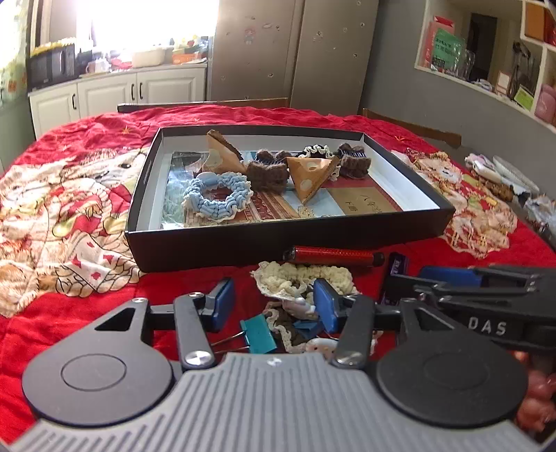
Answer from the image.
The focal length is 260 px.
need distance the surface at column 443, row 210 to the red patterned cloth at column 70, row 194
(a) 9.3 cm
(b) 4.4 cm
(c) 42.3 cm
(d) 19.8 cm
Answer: c
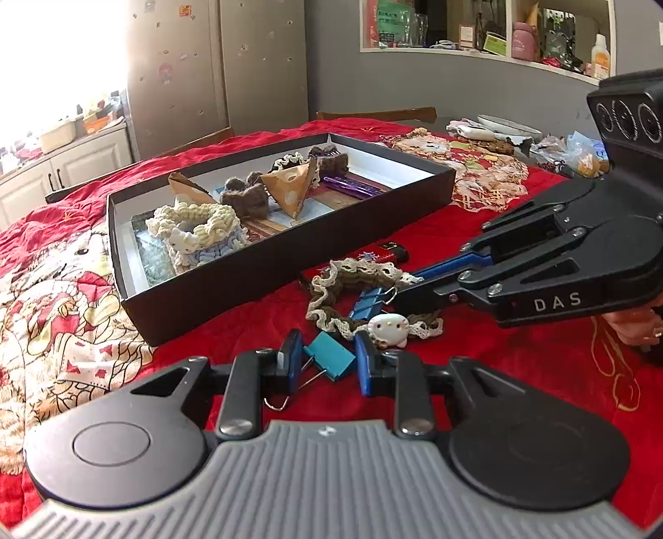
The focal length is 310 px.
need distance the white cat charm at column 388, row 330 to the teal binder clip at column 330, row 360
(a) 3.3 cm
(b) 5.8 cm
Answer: a
